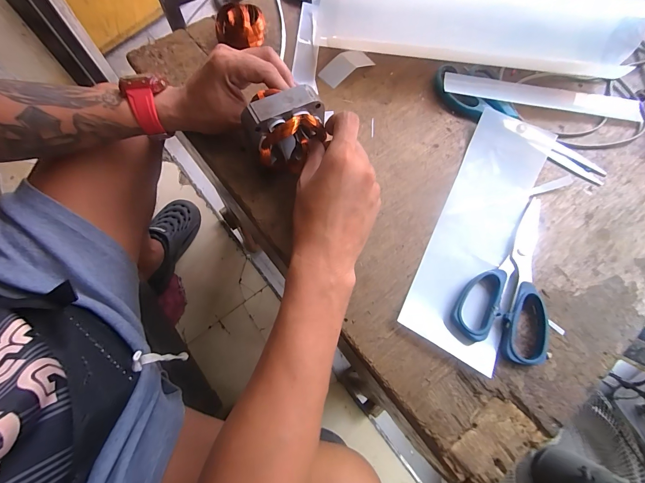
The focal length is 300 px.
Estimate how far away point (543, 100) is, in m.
0.37
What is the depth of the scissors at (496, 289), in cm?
29.7
